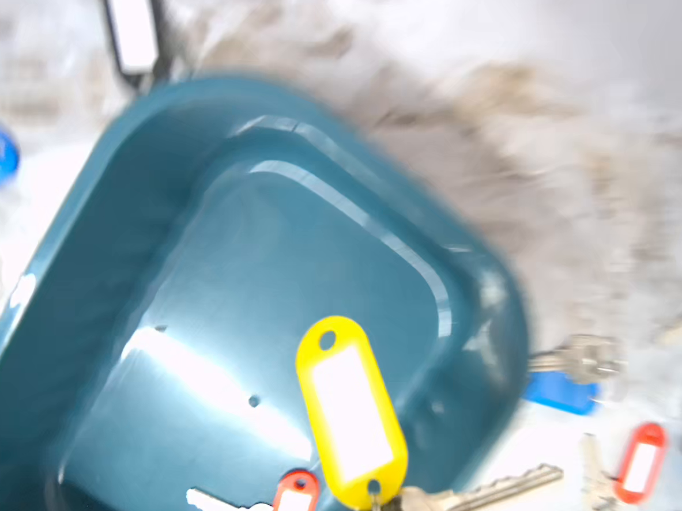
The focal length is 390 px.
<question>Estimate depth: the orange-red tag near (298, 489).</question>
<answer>Roughly 0.212 metres.</answer>
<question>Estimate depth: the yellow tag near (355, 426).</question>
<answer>Approximately 0.092 metres.</answer>
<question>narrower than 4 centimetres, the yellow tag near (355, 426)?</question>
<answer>yes</answer>
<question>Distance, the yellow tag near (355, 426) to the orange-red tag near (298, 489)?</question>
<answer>It's about 0.143 metres.</answer>
